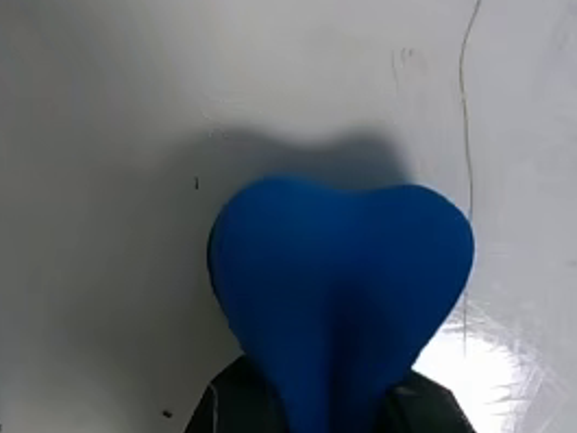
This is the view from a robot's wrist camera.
In three-dimensional space, how far apart are the eraser at pixel column 342, row 266 and the spot at column 460, row 236? Use m. Return JSON. -> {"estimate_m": 0.018}
Quick one: depth of the eraser at pixel column 342, row 266? Use m. Return JSON. -> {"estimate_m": 0.116}
How far away from the viewer does the spot at column 338, row 299 sit? Use m. Return JSON. -> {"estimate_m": 0.115}
How far off is the spot at column 460, row 236 from whoever took this picture? Use m. Return JSON. -> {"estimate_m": 0.121}
